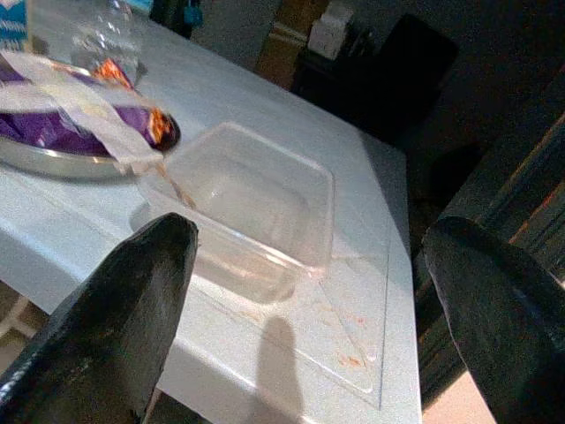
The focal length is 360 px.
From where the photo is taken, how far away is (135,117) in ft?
0.96

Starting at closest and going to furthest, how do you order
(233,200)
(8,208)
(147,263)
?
(147,263), (8,208), (233,200)

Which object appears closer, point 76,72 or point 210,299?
point 210,299

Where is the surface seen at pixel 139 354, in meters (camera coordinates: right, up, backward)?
(-0.025, -0.026, -0.063)

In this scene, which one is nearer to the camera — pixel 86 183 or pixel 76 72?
pixel 86 183

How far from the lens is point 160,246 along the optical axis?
0.07m

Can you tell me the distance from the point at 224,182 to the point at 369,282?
15.3cm

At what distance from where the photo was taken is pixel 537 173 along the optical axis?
24.9cm

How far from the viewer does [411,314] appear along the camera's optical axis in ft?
0.91

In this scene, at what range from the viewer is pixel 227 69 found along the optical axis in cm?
77.4

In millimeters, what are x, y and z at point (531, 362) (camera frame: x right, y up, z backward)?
(43, -27, -62)

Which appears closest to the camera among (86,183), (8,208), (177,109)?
(8,208)

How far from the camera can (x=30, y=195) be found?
0.21 metres

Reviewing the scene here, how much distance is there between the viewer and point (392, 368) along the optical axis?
0.22 meters

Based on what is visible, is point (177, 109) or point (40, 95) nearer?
point (40, 95)

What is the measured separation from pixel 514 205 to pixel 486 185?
0.05m

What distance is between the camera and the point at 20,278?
0.628 feet

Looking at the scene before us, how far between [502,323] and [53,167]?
25.0cm

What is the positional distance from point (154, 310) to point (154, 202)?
16.3 centimetres

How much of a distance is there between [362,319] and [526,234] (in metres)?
0.13

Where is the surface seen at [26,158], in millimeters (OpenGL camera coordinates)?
(-157, 30, -219)

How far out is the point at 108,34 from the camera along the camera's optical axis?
351 mm

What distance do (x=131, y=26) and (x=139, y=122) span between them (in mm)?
133
